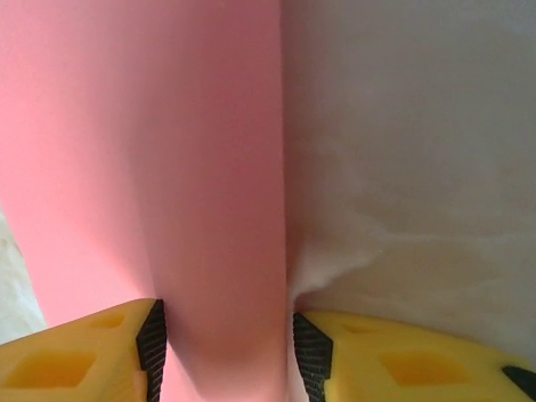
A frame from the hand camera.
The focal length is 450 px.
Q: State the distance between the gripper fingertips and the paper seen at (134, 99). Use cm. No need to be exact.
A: 5 cm.
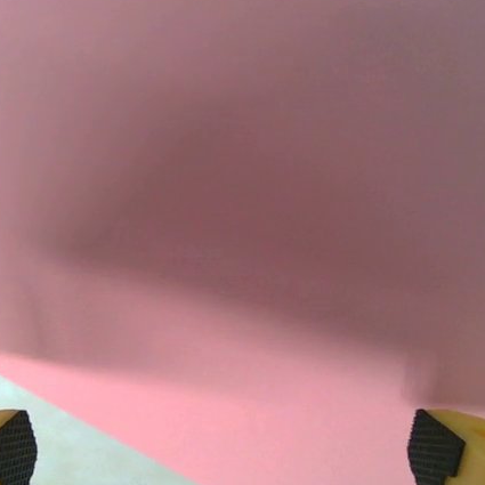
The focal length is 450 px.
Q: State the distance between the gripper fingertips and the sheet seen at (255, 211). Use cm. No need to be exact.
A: 5 cm.
